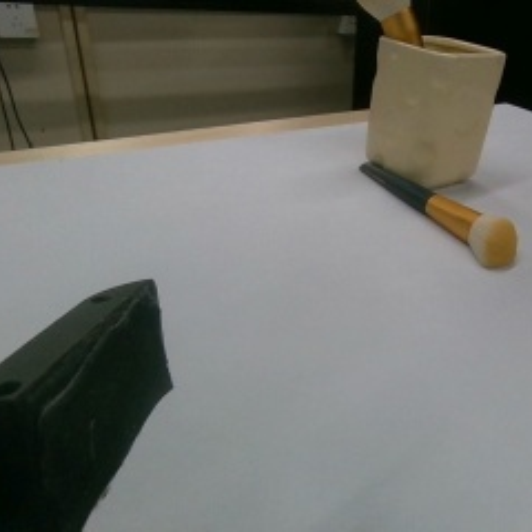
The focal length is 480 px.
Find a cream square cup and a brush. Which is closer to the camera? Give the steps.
Cream square cup: at (435, 85), depth: about 35.3 cm
Brush: at (484, 231), depth: about 31.1 cm
Compare the depths: 31.1 < 35.3
Closer to the camera: brush
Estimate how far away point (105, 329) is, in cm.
7.5
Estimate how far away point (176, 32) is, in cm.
139.6
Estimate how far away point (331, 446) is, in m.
0.186
